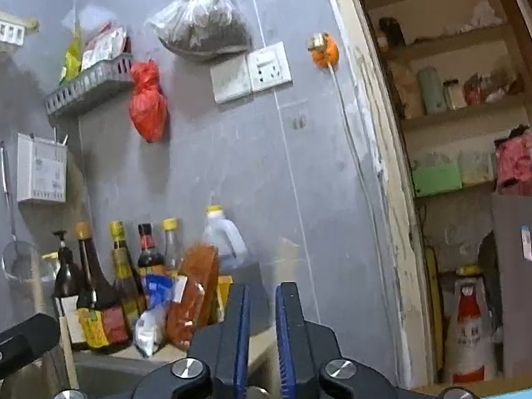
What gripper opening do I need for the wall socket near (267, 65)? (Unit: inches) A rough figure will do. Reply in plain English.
Measured across, the wall socket near (267, 65) comes to 3 in.

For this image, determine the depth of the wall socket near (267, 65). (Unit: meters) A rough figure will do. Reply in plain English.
Measured from the camera, the wall socket near (267, 65) is 0.74 m away.

